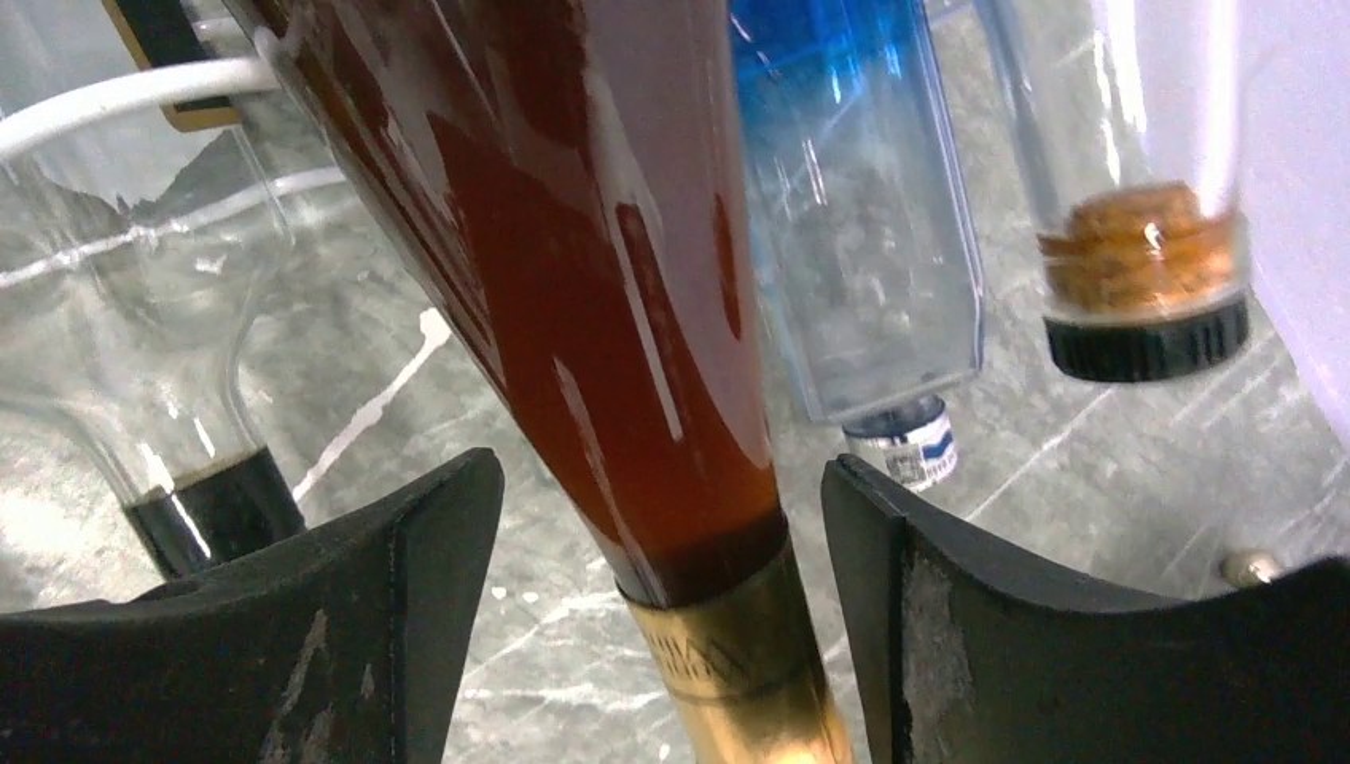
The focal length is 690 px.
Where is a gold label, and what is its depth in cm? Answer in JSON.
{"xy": [733, 645], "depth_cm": 10.9}
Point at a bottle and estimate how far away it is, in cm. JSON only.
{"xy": [1104, 190], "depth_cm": 11.2}
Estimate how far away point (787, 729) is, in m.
0.114
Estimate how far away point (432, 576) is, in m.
0.110
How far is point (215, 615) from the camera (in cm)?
6.2
